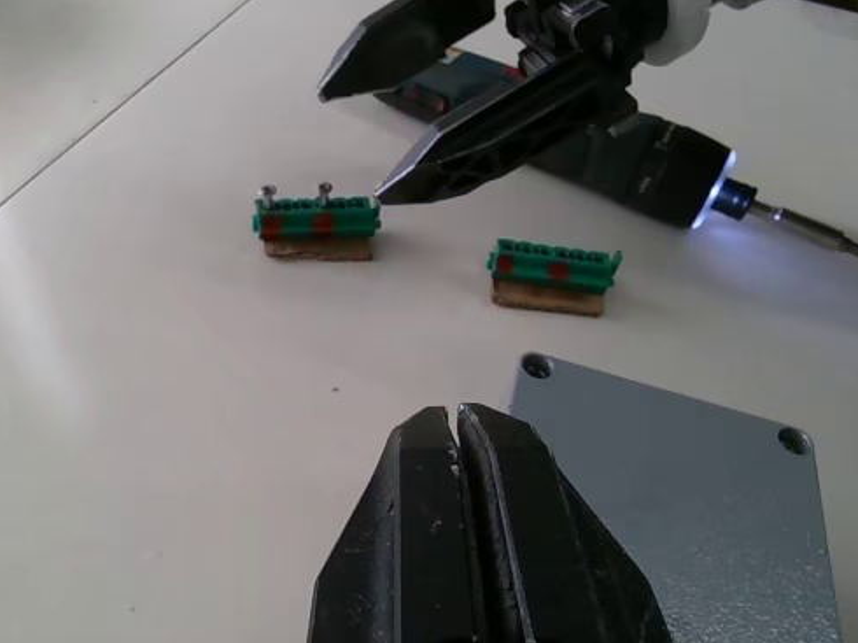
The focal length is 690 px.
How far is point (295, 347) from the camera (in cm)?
24.3
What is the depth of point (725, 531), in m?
0.147
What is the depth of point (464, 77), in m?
0.312
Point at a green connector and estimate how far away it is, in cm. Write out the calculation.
Pixel: (536, 263)
Endpoints: (489, 260), (613, 273)
Size in the image = sqrt((613 - 489)^2 + (273 - 260)^2) = 125 px
Physical size ≈ 4.7 cm
Distance from the camera = focal length * physical size / size in the image = 690 * 4.7 / 125 = 25.9 cm
